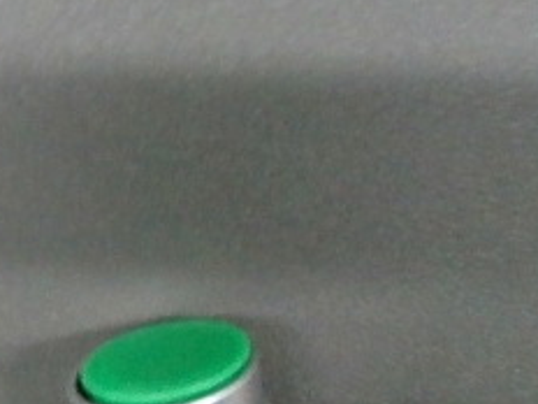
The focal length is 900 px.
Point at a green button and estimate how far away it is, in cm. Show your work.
Position in the image: (165, 363)
Edge pixels: (84, 391), (247, 337)
Size in pixels = √((247 − 84)² + (391 − 337)²) = 172 px
Physical size ≈ 2.5 cm
Depth = focal length × physical size / size in pixels = 900 × 2.5 / 172 = 13.1 cm
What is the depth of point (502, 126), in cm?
14.2
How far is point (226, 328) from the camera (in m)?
0.14
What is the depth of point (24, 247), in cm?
13.8
